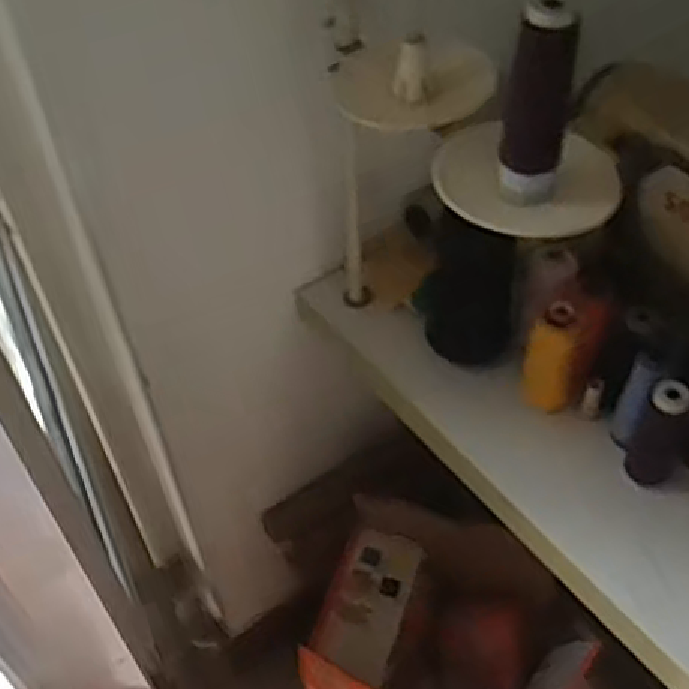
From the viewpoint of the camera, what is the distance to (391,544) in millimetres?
1132

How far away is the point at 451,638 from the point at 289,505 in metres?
0.27

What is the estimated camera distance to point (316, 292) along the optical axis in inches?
37.68

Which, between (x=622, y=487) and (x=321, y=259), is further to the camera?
(x=321, y=259)

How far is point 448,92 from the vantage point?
68.2 centimetres

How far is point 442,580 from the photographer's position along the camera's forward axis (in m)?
1.11

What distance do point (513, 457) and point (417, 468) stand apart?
307 mm

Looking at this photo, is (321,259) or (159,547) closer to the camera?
(321,259)

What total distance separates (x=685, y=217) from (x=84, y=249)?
0.56 m

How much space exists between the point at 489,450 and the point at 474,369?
0.341 feet

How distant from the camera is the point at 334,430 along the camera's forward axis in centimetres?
109.6

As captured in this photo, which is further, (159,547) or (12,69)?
(159,547)

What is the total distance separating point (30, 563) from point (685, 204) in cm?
67.8

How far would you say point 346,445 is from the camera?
43.63 inches

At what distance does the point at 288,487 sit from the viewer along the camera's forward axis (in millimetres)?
1166

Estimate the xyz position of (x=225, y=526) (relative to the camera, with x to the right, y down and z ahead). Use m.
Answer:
(-0.162, 0.250, 1.219)

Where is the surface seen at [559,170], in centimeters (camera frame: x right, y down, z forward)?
(14.2, -11.4, 59.8)

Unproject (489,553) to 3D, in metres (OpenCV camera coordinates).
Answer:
(0.179, 0.259, 1.097)

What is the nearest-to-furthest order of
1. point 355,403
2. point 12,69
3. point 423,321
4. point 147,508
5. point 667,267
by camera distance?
point 12,69, point 667,267, point 423,321, point 355,403, point 147,508

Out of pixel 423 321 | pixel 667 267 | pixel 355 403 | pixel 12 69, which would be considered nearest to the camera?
pixel 12 69

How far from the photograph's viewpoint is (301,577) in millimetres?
1220

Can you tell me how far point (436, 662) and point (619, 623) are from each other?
1.275ft

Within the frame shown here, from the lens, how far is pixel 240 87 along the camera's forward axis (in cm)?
82.6
